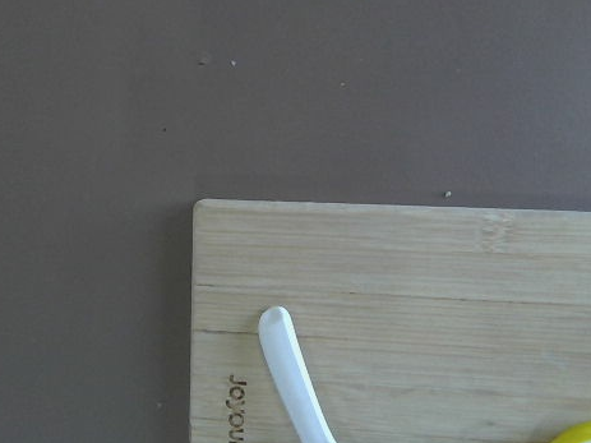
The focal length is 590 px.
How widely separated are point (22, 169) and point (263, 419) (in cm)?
18.0

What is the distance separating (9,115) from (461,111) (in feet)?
0.761

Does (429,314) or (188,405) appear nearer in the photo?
(429,314)

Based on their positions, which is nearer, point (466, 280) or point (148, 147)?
point (466, 280)

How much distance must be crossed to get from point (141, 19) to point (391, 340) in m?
0.202

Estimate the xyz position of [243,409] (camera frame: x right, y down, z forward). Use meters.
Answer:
(-0.026, 0.092, 0.296)

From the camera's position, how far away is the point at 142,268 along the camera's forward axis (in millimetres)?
310

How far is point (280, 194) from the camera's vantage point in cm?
29.9

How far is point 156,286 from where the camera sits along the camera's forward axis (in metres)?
0.310

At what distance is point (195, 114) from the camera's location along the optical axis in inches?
11.72

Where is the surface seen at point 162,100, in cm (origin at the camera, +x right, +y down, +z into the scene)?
(-6.8, -6.2, 29.8)

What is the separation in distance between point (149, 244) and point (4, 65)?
0.396 ft

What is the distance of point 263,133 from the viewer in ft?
0.970

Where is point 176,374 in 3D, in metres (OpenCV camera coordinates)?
(-0.063, 0.081, 0.315)

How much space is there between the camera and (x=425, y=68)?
11.21 inches

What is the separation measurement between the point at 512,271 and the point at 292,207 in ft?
0.349

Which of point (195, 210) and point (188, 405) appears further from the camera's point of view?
point (188, 405)

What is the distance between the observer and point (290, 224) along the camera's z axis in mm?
283

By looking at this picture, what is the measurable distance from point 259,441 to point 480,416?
0.351 ft

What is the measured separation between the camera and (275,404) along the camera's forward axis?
294 mm

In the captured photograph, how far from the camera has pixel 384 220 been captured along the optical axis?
0.917 feet
